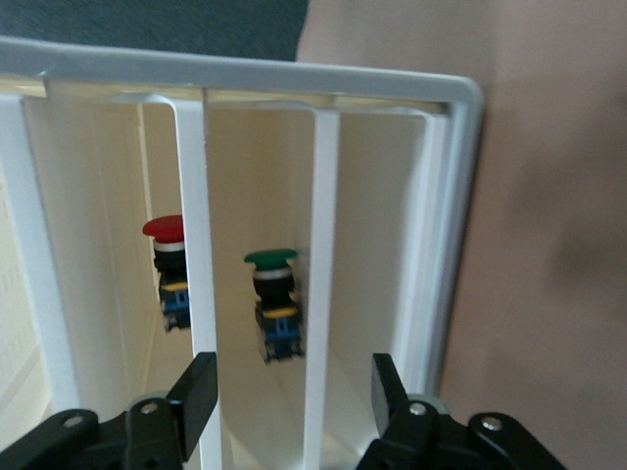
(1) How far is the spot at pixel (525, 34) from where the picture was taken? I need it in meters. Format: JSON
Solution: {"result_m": 0.185}
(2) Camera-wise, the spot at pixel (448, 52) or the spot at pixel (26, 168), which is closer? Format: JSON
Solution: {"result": "spot at pixel (26, 168)"}
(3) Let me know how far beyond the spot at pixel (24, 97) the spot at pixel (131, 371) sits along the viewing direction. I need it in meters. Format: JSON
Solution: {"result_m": 0.152}
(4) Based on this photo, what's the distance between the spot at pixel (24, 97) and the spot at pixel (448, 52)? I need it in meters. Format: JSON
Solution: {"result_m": 0.229}
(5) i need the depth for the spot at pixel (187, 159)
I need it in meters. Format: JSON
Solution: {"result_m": 0.170}
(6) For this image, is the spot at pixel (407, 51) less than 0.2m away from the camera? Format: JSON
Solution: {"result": false}
